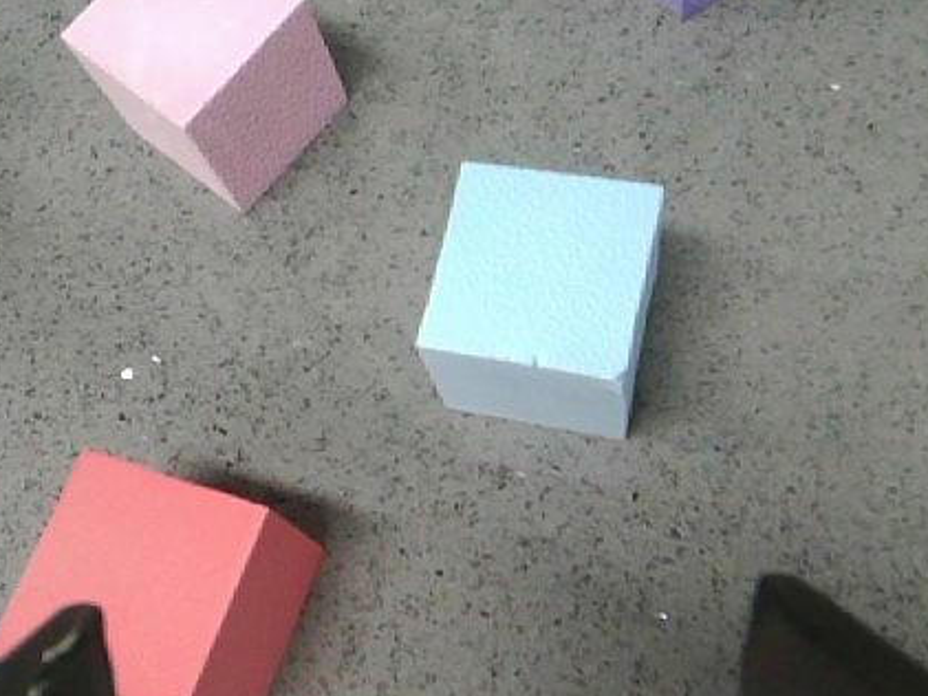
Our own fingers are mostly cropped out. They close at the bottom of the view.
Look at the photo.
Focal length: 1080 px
- the pink cube at (208,53) lateral offset from jaws (cm): left: 7
- the pink cube at (208,53) depth estimate (cm): 35
- Up/down to aim the gripper at the pink cube at (208,53) (camera frame): up
